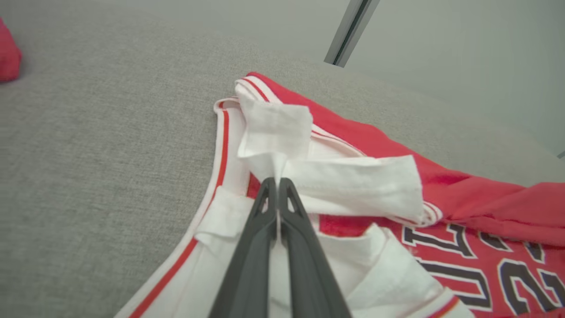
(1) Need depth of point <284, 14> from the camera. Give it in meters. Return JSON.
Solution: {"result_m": 0.552}
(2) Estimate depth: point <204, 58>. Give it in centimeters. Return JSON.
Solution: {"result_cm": 22.1}
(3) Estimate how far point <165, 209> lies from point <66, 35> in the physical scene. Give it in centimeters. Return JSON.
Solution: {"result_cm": 21.3}
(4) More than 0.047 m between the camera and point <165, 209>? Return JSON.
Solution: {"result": true}
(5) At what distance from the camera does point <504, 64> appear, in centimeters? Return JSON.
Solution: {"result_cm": 59.9}
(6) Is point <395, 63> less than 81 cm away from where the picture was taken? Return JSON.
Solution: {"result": true}
